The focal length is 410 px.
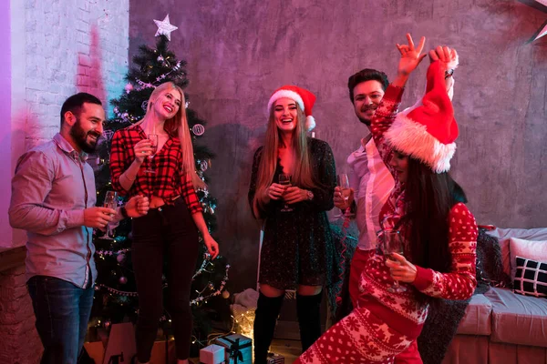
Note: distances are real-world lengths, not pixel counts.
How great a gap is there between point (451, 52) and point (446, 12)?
8.14ft

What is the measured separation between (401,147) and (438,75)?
0.32 meters

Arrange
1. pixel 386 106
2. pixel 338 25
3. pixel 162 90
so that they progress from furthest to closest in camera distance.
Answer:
1. pixel 338 25
2. pixel 162 90
3. pixel 386 106

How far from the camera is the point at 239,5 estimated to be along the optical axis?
3.99 m

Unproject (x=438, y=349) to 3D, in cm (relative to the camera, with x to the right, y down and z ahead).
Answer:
(112, 115, 281)

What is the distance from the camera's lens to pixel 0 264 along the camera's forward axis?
2502mm

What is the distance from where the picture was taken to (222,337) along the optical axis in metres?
3.03

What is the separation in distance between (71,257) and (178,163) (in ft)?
2.71

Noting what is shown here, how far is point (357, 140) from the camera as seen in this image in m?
3.88

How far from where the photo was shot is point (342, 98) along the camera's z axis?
3.87 m

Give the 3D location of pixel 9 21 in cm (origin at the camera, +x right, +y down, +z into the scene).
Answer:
(-164, -100, 255)

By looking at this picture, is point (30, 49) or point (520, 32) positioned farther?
point (520, 32)

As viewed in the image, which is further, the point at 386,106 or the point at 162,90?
the point at 162,90

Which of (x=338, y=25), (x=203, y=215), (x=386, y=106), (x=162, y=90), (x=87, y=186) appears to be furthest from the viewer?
(x=338, y=25)

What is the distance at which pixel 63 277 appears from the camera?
1.90 meters

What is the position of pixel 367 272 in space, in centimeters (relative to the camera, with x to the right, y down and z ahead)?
(36, 35, 157)

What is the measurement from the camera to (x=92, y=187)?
2209 mm

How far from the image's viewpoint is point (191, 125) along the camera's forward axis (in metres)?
3.28

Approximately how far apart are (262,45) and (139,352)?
2.87 metres

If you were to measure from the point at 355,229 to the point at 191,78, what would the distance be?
7.11 ft

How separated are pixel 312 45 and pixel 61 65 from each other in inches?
84.7

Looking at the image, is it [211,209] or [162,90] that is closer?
[162,90]

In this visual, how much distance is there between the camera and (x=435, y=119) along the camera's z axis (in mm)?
1471
